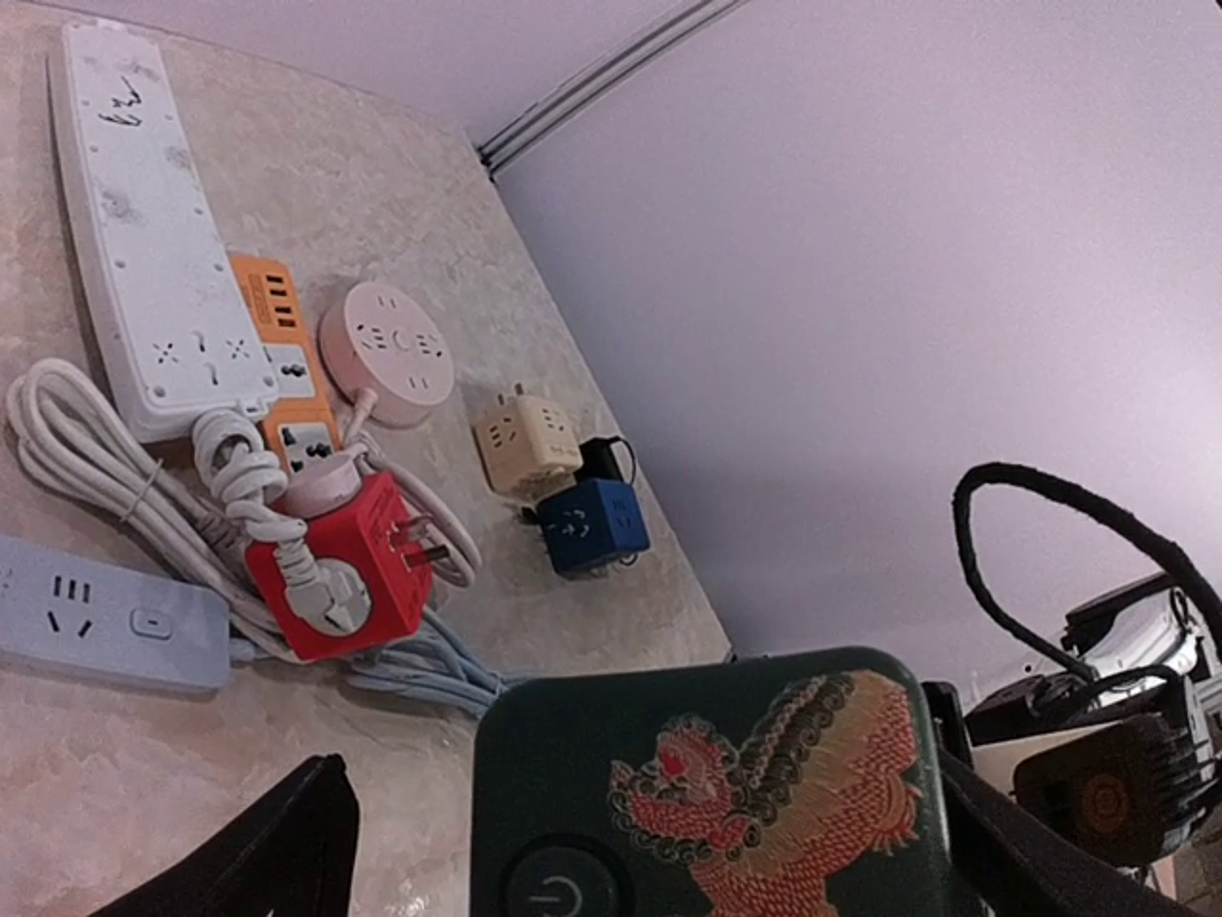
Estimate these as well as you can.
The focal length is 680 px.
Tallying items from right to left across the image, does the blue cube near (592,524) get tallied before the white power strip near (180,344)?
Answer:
Yes.
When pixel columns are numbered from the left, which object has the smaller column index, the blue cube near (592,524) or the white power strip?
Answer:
The white power strip.
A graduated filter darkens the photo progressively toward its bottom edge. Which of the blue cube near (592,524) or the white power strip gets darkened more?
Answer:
The blue cube.
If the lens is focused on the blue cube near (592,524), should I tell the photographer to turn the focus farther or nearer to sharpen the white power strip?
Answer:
Nearer.
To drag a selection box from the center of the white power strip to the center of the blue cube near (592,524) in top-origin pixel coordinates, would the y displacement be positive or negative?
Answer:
Positive.
